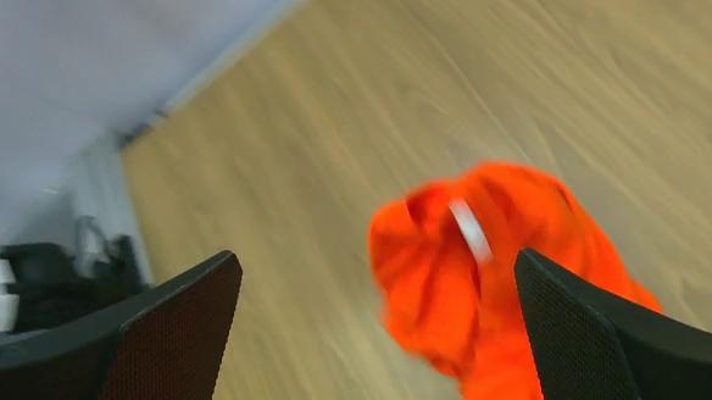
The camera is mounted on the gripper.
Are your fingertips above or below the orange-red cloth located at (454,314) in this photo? Above.
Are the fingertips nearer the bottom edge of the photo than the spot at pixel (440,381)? No.
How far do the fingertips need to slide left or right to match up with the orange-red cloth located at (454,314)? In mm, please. 58 mm right.
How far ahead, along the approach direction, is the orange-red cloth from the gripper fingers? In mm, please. 106 mm.
